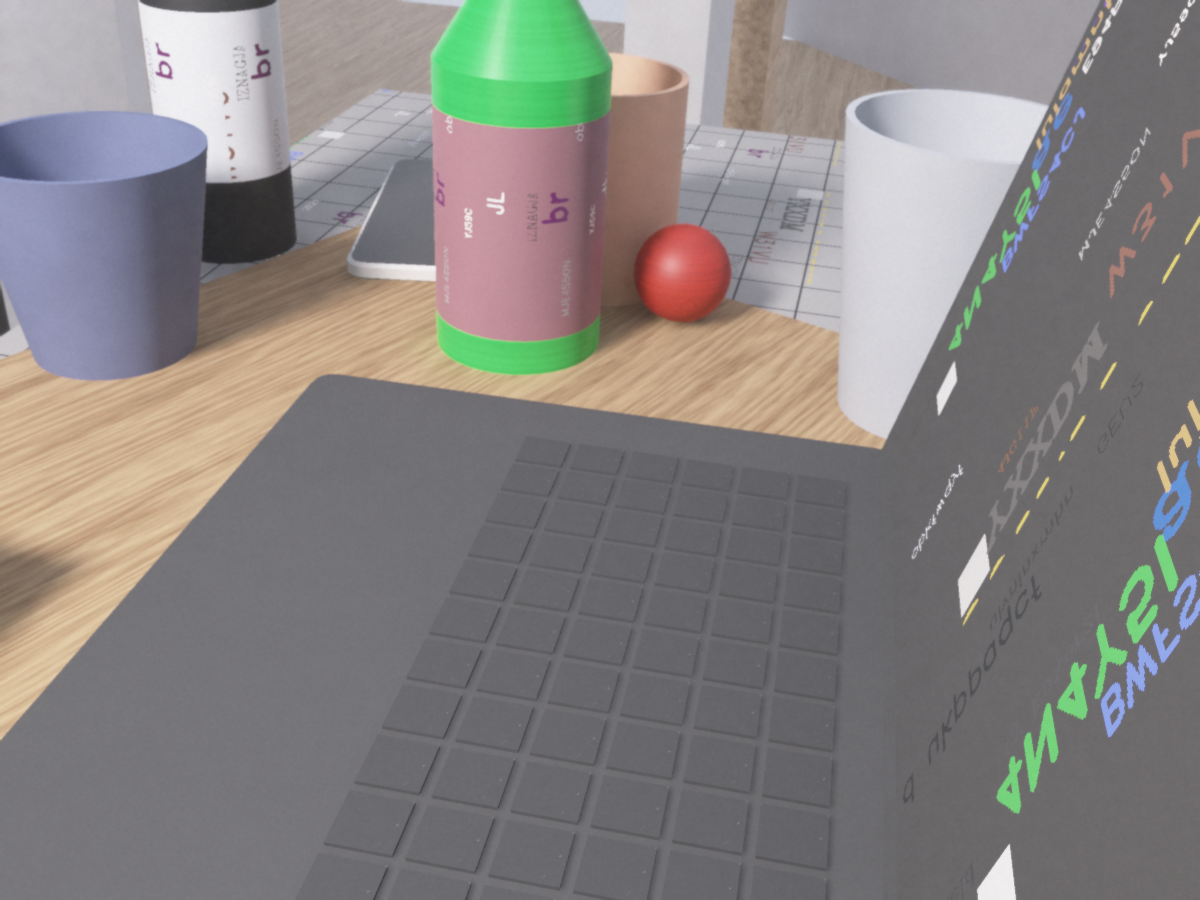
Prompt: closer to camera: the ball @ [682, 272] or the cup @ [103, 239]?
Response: the cup

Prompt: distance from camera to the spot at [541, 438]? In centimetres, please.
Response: about 43.5 cm

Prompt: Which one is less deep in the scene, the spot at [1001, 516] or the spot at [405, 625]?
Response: the spot at [1001, 516]

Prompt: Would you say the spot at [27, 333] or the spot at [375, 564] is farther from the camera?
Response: the spot at [27, 333]

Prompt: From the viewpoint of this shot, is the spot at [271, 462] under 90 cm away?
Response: yes

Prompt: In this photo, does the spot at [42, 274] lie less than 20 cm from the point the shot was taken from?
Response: no

